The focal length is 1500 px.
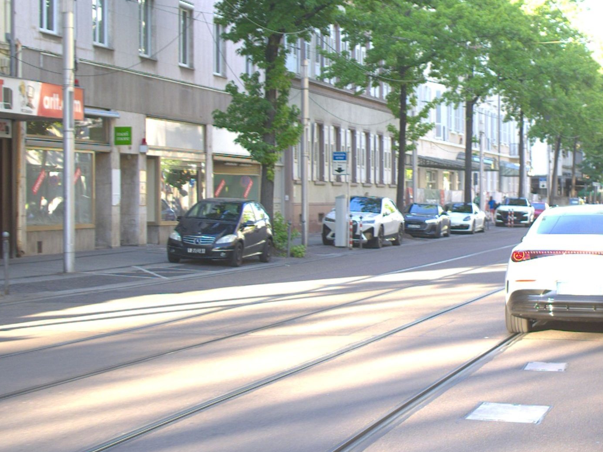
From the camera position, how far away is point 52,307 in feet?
70.9

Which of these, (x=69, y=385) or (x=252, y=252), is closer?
(x=69, y=385)

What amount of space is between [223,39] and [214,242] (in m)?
14.6

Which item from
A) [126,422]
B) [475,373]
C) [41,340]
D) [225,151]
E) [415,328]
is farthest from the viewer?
[225,151]

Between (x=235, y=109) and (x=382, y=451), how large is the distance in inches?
1629

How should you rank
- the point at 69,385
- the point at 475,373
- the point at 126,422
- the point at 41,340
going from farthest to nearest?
the point at 41,340 > the point at 475,373 > the point at 69,385 > the point at 126,422

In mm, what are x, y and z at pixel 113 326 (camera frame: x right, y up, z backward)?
(-2285, -1212, -18284)

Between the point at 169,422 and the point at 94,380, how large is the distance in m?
2.67

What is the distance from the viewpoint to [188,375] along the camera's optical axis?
509 inches

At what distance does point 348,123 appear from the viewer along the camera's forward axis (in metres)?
65.0

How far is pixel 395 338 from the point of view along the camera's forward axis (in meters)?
16.7

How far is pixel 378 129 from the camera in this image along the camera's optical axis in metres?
70.5

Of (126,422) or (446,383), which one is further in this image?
(446,383)

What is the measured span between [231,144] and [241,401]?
3894 centimetres

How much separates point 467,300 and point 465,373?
31.6 ft

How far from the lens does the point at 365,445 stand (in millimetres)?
9384

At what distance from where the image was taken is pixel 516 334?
16.5 m

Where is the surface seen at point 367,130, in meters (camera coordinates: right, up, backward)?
(3.00, 4.36, -68.59)

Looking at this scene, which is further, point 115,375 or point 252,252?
point 252,252

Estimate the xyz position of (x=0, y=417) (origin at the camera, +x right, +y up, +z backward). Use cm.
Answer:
(-208, -131, -1038)

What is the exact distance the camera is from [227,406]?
11.1m

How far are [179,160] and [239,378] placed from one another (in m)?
33.0

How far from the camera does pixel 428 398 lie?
37.7 ft
